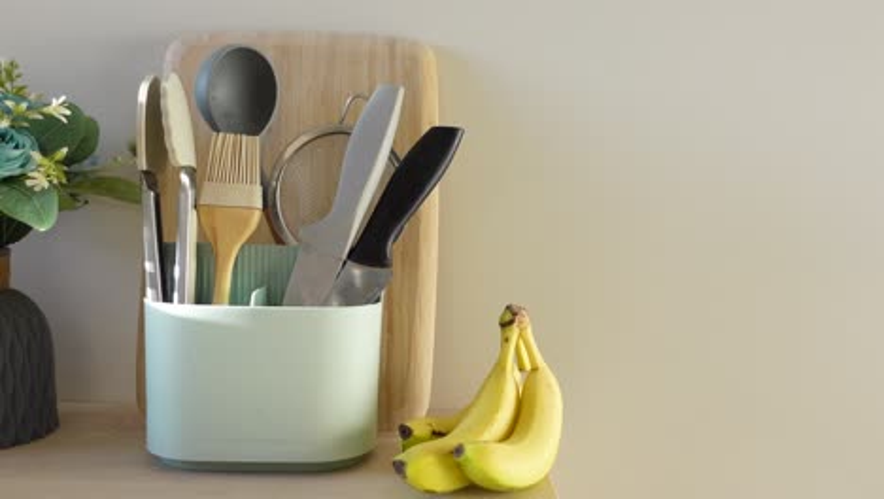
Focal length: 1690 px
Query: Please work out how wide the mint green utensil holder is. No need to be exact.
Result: 0.2m
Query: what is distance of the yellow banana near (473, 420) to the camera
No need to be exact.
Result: 1.3m
